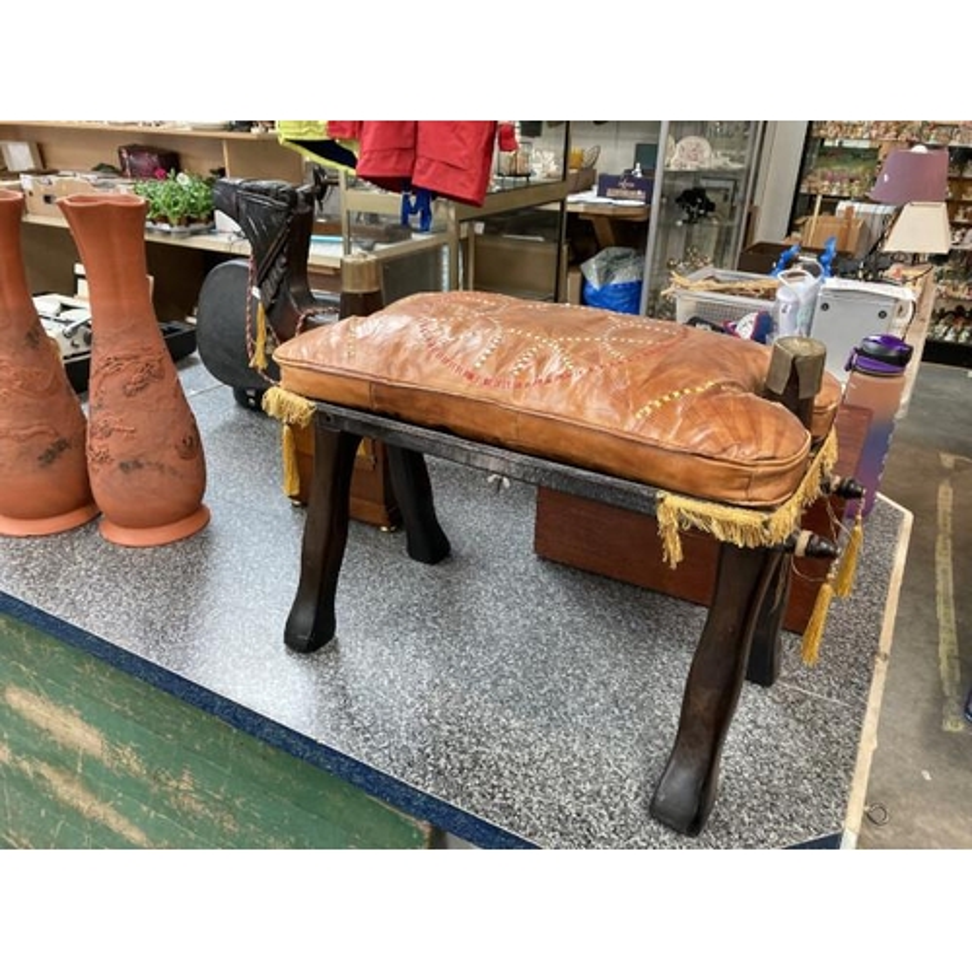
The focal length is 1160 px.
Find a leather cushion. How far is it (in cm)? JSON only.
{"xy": [570, 389], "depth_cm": 111.8}
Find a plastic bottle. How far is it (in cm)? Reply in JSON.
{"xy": [875, 403], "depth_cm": 152.6}
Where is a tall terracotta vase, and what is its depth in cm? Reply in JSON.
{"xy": [133, 387], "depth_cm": 144.1}
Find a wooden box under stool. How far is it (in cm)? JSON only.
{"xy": [696, 572], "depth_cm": 142.2}
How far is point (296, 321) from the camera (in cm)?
151.8
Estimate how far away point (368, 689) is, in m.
1.304
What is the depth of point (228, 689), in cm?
129.5
